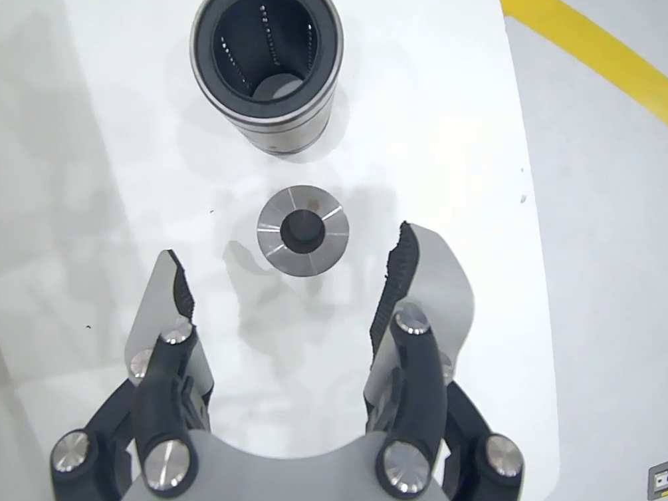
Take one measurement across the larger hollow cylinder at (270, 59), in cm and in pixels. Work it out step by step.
True size ≈ 5.1 cm
Endpoints: (189, 43), (338, 73)
Apparent size = sqrt((338 - 189)^2 + (73 - 43)^2) = 152 px
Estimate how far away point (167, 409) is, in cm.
6.8
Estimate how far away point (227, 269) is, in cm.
18.4
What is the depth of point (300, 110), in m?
0.10
